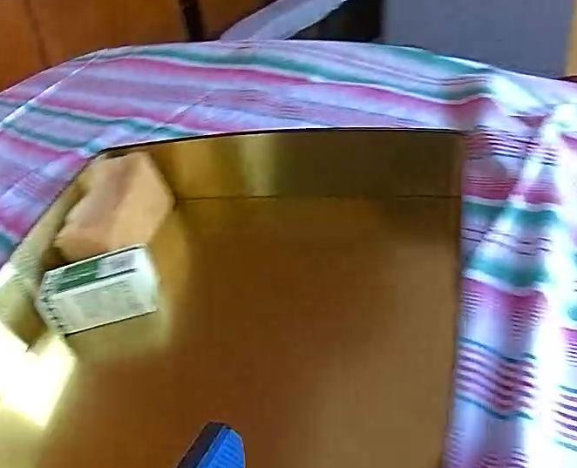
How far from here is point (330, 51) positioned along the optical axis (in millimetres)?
535

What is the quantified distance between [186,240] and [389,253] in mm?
142

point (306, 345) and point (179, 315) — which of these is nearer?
point (306, 345)

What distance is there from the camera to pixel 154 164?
0.391 meters

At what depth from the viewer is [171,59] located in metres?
0.661

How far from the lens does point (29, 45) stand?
0.926 m

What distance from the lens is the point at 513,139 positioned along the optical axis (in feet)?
1.169

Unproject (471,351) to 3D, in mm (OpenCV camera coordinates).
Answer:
(90, 58, 250)

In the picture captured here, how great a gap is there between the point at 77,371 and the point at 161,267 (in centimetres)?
9.0

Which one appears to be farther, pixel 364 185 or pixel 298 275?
pixel 364 185

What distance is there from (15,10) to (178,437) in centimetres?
94.7

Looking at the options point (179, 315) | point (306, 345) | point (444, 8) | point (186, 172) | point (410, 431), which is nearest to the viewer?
point (410, 431)

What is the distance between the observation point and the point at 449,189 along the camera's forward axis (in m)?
0.330

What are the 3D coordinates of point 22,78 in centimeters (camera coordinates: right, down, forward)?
(-53.7, -30.5, 93.5)

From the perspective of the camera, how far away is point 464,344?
254 millimetres

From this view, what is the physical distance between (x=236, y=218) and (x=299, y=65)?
0.777 ft

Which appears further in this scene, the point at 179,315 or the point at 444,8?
the point at 444,8

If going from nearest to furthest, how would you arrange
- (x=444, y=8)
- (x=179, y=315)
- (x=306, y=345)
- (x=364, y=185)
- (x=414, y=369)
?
(x=414, y=369), (x=306, y=345), (x=179, y=315), (x=364, y=185), (x=444, y=8)

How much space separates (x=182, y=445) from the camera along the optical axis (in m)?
0.249

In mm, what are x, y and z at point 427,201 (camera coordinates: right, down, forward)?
(90, -22, 343)

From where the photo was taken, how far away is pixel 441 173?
32.5cm

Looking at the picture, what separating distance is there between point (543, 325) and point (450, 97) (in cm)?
26.6

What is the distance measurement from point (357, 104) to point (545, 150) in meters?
0.184
